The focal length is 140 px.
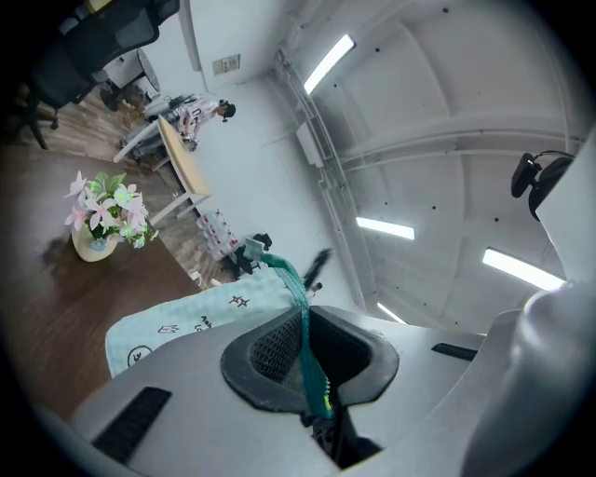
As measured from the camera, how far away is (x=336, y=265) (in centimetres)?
447.2

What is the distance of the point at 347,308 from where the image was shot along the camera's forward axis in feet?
17.281

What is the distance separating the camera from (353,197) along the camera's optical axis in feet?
12.180

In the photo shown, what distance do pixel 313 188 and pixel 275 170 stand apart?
3.547 ft

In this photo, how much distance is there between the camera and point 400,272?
141.77 inches

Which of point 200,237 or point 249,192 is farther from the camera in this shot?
point 249,192

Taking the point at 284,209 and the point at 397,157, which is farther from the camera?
the point at 284,209

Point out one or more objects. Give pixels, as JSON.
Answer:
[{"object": "pouch", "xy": [186, 321]}]

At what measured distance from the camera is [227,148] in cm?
260.4

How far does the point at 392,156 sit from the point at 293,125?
2454 millimetres

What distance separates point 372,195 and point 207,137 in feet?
13.150

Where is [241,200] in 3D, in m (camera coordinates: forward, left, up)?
(3.013, 1.383, 0.839)

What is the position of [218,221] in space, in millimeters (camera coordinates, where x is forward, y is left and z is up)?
(2703, 1767, 344)

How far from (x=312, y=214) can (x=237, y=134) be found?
8.827ft

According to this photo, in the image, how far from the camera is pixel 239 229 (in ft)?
10.289

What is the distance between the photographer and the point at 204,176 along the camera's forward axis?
2.573 metres

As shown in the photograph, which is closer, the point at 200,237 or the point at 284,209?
the point at 200,237

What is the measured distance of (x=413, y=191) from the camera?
2.135 meters
